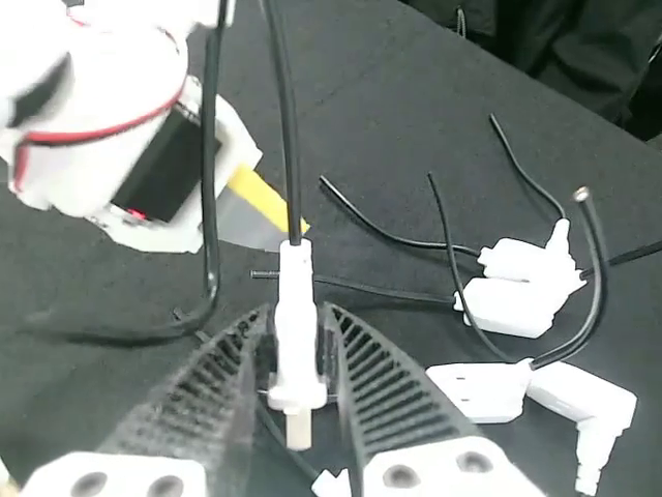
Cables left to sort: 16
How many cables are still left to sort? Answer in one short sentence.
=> There are 16 cables left to sort.
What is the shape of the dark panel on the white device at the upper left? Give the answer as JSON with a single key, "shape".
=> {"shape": "rectangular"}
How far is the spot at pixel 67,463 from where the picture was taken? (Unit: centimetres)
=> The z-distance from the camera to the spot at pixel 67,463 is 7.3 centimetres.
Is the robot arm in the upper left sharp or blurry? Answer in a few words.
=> Somewhat blurry
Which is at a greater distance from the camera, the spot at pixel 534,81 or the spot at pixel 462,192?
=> Comparing the spot at pixel 462,192 and the spot at pixel 534,81, the more distant object is the spot at pixel 534,81.
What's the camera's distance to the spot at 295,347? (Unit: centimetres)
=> The spot at 295,347 sits 12.6 centimetres from the camera.
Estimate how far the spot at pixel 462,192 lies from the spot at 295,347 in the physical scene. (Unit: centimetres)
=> The real-world distance between the spot at 295,347 and the spot at pixel 462,192 is approximately 25.5 centimetres.
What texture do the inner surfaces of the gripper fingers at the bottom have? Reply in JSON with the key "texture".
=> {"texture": "ridged"}
